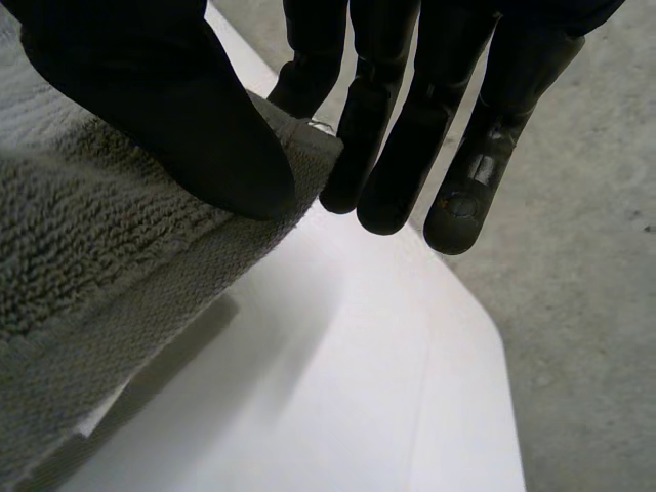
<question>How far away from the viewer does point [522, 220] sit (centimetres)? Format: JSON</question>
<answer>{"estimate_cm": 50.7}</answer>
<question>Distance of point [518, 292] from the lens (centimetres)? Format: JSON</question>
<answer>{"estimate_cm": 53.8}</answer>
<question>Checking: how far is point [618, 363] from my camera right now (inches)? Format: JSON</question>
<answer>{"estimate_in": 20.7}</answer>
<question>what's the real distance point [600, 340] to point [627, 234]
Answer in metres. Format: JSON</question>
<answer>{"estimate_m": 0.147}</answer>
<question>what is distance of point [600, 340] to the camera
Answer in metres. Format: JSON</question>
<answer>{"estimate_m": 0.524}</answer>
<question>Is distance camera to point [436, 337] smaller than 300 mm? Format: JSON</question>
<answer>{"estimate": false}</answer>
